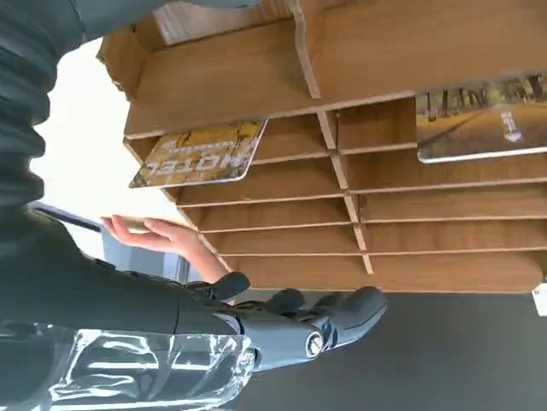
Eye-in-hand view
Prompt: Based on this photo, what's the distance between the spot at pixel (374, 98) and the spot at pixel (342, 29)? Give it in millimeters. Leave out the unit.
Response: 40

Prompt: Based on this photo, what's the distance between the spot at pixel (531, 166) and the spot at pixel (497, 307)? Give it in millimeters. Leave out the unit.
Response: 185

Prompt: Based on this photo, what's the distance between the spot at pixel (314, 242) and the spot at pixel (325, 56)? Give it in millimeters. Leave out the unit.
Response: 114

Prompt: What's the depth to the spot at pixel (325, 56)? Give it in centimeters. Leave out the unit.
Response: 15.5

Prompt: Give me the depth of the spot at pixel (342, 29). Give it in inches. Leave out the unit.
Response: 6.2

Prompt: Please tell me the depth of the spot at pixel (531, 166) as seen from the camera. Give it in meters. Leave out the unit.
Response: 0.153

